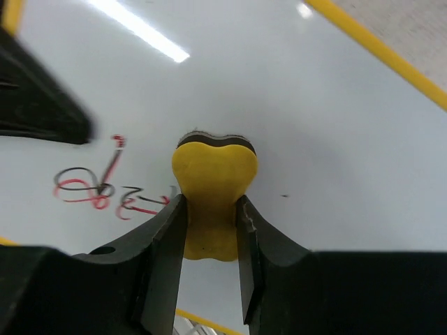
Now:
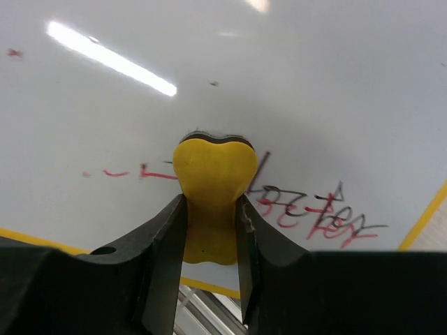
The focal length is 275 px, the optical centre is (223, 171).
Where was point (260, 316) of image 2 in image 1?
on the gripper
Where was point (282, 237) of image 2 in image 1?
on the gripper
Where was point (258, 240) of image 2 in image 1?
on the gripper
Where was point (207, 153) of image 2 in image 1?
moved
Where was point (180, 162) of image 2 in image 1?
moved
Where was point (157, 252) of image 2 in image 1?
on the gripper
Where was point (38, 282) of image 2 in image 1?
on the gripper
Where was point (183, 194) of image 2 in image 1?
on the gripper
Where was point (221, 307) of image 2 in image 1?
out of view
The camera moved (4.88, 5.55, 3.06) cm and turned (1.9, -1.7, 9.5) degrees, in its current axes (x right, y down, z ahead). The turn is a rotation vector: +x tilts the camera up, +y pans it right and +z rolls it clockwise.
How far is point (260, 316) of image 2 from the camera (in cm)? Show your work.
Same point in image 1: it moves with the camera, so can't triangulate
Depth by eye ≈ 6.5 cm
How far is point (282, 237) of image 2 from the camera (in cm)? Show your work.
Same point in image 1: it moves with the camera, so can't triangulate
Depth by eye ≈ 9.0 cm
